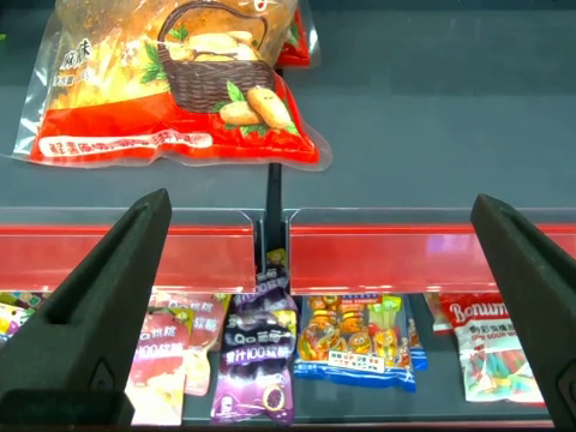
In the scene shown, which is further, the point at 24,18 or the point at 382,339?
the point at 382,339

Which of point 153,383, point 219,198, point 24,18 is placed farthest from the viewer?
point 153,383

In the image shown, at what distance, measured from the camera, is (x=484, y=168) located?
0.24m

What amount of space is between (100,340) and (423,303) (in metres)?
0.60

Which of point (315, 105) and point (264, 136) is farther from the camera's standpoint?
point (315, 105)

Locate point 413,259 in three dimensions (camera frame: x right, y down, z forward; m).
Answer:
(0.069, 0.024, 0.213)

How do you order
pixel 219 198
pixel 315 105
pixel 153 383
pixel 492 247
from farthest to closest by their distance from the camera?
pixel 153 383 > pixel 315 105 > pixel 219 198 > pixel 492 247

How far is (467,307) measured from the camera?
1.898 feet

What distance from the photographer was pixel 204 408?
524 millimetres

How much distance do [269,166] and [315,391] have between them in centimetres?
40.2

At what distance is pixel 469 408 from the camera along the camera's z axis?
1.699ft

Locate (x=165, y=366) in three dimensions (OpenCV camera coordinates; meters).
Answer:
(-0.171, 0.210, 0.539)

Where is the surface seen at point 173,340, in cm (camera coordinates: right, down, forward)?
(-16.5, 17.9, 55.9)

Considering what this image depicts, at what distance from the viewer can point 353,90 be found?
0.31 metres

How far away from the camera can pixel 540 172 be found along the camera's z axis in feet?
0.79

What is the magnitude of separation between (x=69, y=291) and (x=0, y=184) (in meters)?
0.21

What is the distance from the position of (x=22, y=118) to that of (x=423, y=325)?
0.56 m

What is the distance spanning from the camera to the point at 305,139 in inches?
9.57

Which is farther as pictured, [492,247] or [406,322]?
[406,322]

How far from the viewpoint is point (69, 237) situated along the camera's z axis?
21.5 cm

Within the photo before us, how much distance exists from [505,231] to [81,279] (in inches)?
4.29

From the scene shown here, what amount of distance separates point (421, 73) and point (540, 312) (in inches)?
10.91

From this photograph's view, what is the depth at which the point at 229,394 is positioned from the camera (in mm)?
524
